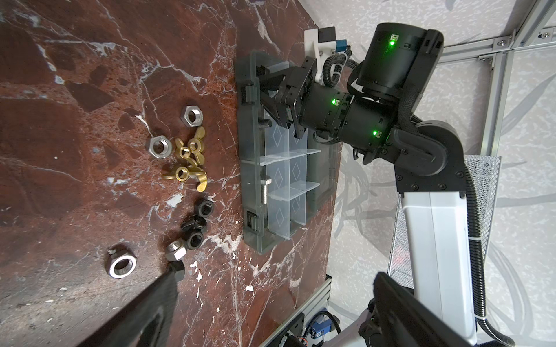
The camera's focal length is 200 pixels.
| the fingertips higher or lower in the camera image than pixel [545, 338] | higher |
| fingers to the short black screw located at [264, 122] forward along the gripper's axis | 24.7 centimeters |
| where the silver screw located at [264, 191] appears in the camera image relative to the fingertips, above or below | above |
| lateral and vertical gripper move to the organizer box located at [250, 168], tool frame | 4.0 centimeters left, then 5.0 centimeters down |
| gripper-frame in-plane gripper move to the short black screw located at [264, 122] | 1.5 centimeters left, then 1.6 centimeters up |
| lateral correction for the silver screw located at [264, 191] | left |
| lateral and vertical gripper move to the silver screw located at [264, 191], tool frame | 1.7 centimeters left, then 8.8 centimeters down |
